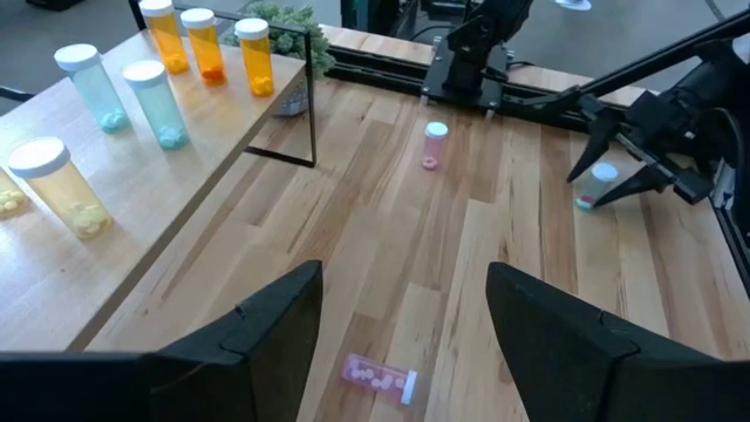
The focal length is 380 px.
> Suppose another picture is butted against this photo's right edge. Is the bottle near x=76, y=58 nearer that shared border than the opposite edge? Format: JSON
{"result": "no"}
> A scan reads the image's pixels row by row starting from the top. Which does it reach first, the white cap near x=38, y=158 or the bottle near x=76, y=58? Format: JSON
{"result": "the bottle"}
